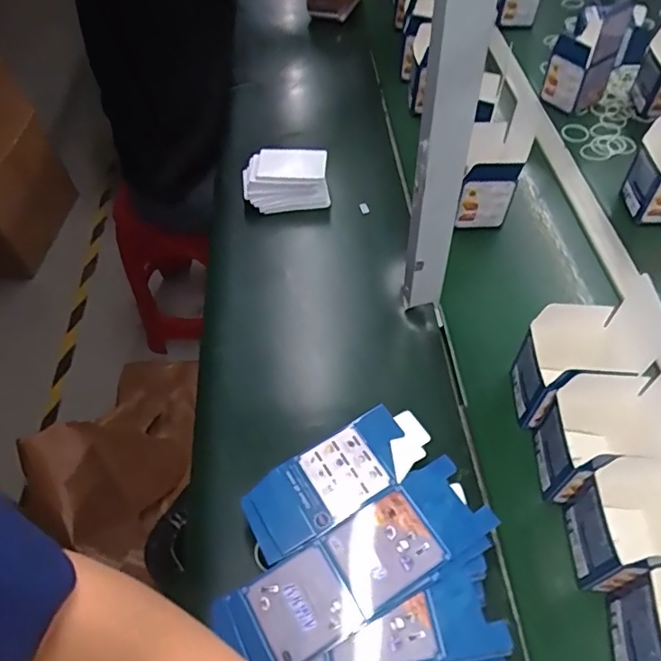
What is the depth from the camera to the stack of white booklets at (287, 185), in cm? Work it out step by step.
Edges: (242, 183), (327, 183)
Physical size across the view ≈ 13.4 cm
Size in the image = 327 - 242 = 85 px
Focal length ≈ 530 px
Distance from the camera = focal length * physical size / size in the image = 530 * 13.4 / 85 = 83.6 cm
